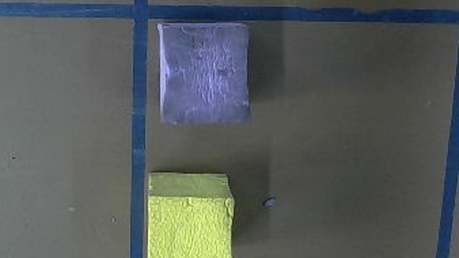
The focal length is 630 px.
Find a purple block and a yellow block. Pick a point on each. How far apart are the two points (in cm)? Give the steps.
Purple block: at (204, 56), depth: about 39.7 cm
Yellow block: at (189, 204), depth: about 41.3 cm
Offset in the image plane: about 9.6 cm
Depth offset = 41.3 - 39.7 = 1.6 cm
Distance = sqrt(offset in the image plane^2 + depth offset^2) = sqrt(9.6^2 + 1.6^2) = 9.7 cm
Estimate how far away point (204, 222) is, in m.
0.415
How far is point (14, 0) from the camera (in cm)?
44.5
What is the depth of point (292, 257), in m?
0.486
